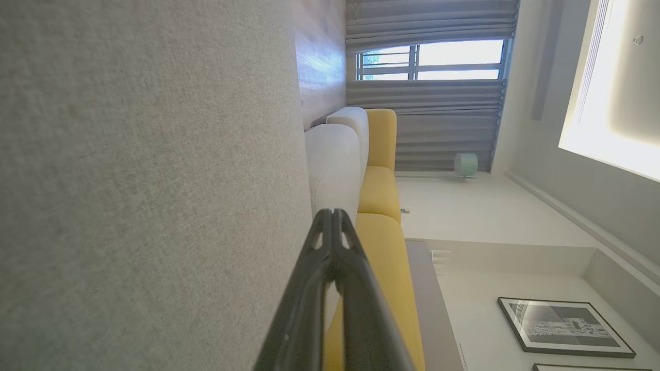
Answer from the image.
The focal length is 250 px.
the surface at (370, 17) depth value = 3.12 meters
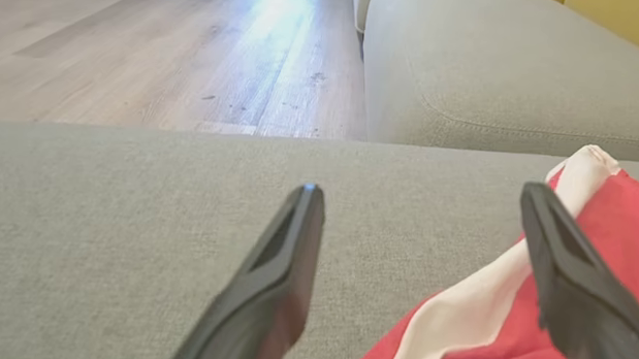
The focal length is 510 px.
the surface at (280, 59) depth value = 1.72 meters
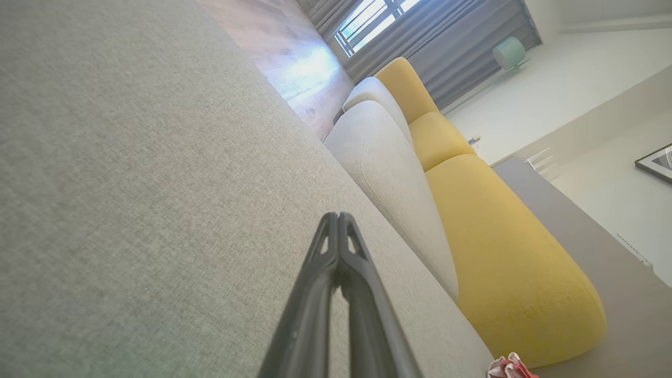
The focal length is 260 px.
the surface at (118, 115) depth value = 0.15 meters
